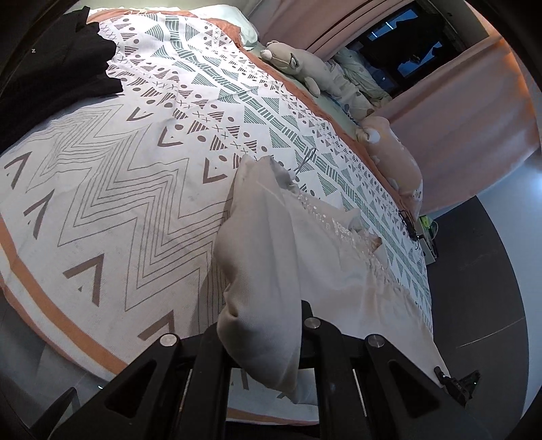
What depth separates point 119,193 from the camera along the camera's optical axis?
0.555ft

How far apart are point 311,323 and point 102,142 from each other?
0.279 meters

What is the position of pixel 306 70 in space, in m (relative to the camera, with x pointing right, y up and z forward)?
(0.198, 0.852, 0.868)

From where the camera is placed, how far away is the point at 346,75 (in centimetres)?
119.7

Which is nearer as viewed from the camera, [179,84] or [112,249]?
[112,249]

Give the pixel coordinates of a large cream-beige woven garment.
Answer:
(271,270)

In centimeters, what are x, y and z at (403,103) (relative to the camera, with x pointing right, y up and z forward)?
(100.3, 93.8, 110.2)

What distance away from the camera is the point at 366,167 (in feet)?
2.578

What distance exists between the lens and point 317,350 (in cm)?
7.0

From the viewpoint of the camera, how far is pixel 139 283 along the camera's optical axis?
0.154 metres

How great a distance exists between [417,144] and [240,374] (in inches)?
71.95

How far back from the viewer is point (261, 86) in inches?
20.97

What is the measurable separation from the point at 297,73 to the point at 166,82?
0.873 m

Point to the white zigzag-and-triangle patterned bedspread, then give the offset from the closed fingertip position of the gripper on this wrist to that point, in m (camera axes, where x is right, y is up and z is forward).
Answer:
(118,210), offset (-0.146, 0.053, 0.033)

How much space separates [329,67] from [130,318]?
1.677 m

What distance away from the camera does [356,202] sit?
1.801 feet

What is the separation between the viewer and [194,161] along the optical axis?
0.250 m

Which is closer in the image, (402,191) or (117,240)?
(117,240)
